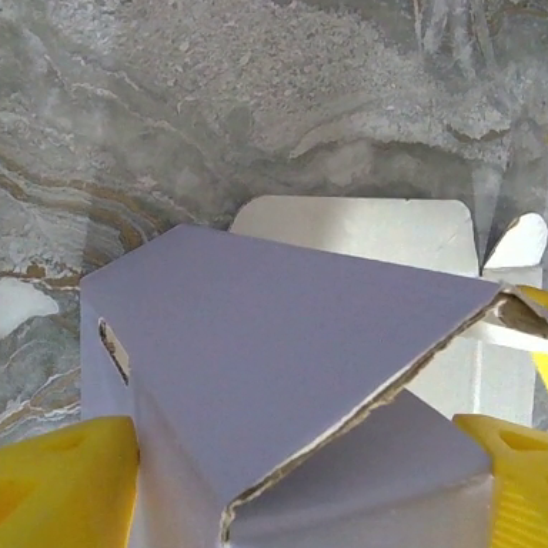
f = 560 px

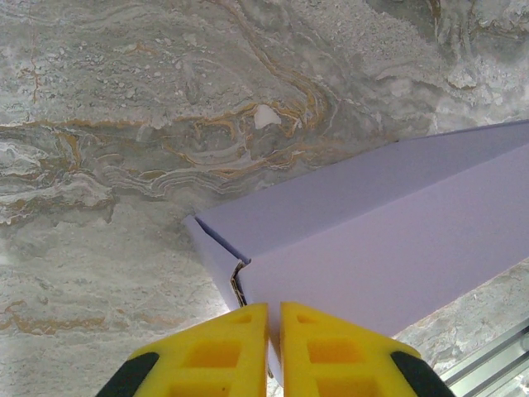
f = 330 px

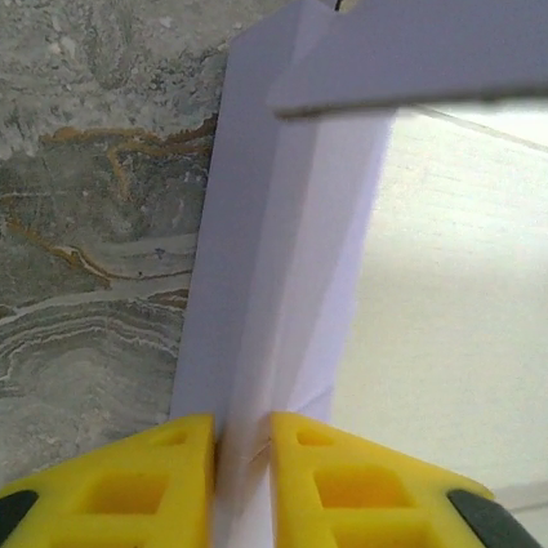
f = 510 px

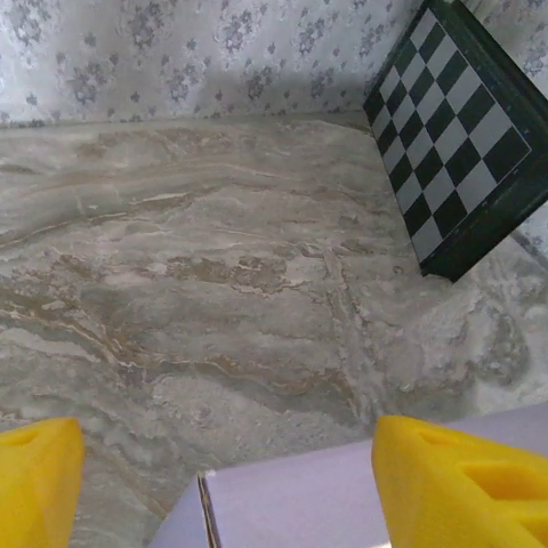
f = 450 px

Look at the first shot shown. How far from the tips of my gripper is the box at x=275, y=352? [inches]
about 0.7 inches
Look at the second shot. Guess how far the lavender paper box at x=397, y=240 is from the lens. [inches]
about 4.5 inches
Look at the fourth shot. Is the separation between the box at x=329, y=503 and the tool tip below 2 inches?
no
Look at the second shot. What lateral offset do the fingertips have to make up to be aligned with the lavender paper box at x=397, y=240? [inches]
right: 1.7 inches
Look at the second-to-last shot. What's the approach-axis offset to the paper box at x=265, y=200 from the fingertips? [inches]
about 0.7 inches
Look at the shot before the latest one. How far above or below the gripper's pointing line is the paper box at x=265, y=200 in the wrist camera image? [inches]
up: 1.6 inches
